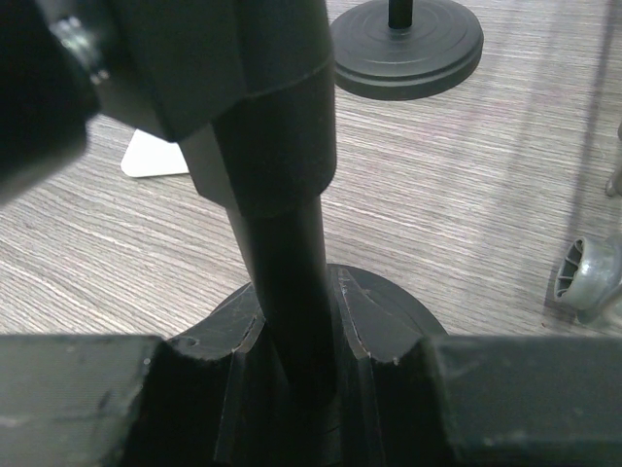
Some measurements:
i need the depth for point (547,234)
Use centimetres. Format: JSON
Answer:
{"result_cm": 17.7}
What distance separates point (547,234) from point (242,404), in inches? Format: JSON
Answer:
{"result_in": 6.6}
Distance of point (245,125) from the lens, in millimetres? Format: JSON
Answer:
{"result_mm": 54}
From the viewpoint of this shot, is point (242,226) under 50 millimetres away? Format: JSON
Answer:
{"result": false}
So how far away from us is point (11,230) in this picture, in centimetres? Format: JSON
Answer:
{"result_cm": 23.2}
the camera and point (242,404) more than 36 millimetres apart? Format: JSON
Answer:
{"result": true}
